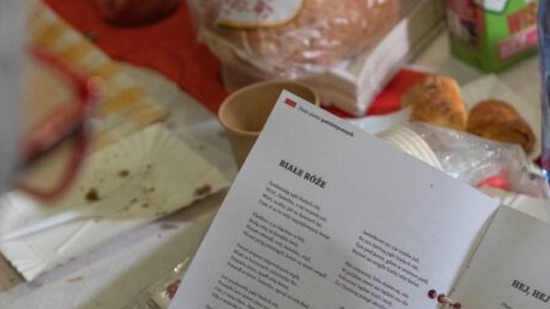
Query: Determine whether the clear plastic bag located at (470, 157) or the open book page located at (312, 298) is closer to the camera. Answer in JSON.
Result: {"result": "open book page"}
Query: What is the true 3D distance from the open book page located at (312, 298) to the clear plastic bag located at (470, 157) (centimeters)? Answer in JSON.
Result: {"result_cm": 24.3}
